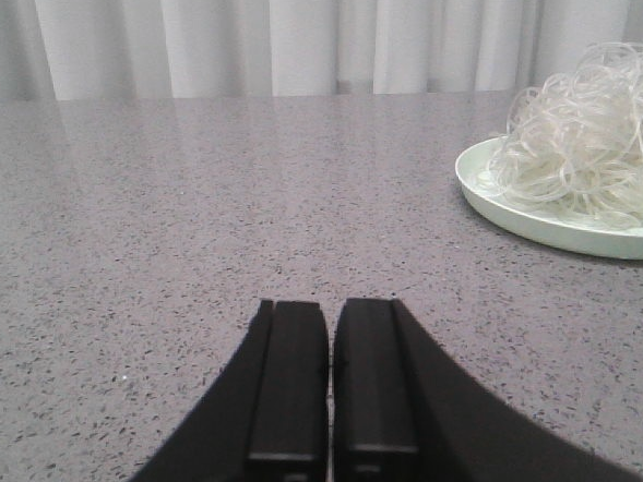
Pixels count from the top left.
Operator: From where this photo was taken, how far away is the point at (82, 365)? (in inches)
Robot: 9.2in
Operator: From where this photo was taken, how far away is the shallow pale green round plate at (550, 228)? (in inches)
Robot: 11.6in
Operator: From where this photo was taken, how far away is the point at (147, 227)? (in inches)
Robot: 13.8in
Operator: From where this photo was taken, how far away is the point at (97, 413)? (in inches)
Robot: 8.2in
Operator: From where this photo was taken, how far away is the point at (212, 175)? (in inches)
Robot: 17.2in
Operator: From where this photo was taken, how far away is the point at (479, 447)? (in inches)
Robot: 2.6in
